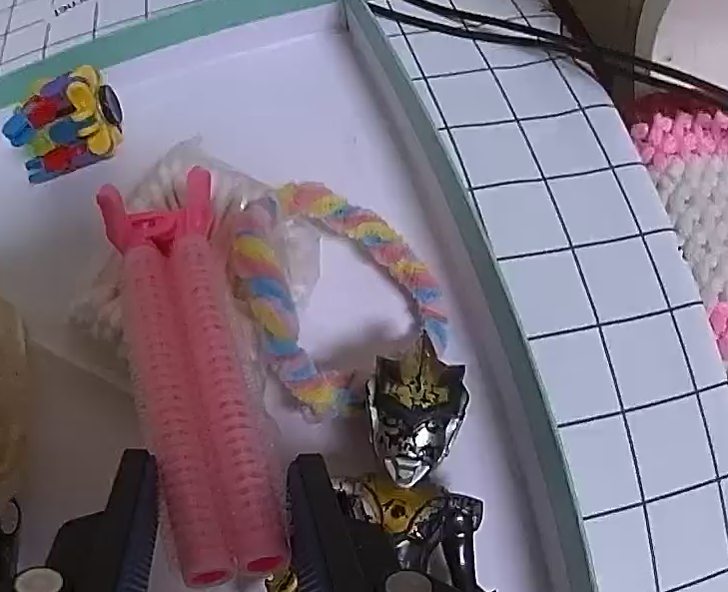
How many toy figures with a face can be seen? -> Just one
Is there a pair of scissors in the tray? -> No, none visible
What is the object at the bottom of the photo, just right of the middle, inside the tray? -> It is a toy figure with a silver face and a black and gold headpiece.
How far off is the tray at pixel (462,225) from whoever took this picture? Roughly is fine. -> 0.19 m.
